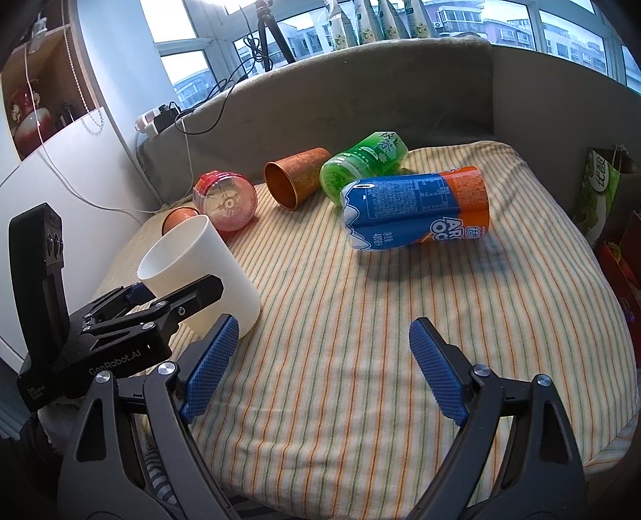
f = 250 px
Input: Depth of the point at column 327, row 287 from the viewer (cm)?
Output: 20.5
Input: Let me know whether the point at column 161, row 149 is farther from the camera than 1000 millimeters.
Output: no
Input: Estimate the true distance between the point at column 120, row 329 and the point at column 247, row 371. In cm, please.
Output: 10.0
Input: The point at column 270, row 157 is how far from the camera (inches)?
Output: 17.3
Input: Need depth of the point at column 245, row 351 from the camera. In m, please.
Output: 0.181
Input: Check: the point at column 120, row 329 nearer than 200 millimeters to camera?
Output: yes
